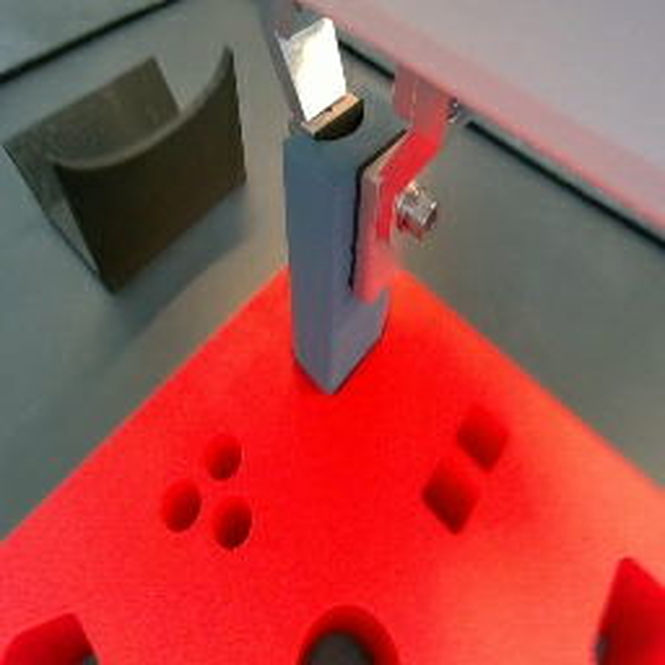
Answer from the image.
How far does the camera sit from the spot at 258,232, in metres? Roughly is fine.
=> 0.29 m.
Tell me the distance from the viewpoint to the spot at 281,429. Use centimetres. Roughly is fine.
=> 17 cm.
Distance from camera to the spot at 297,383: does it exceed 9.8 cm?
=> Yes.
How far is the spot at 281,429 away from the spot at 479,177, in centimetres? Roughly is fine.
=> 24 cm.
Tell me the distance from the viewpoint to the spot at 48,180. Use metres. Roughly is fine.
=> 0.28 m.
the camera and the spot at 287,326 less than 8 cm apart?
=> No.
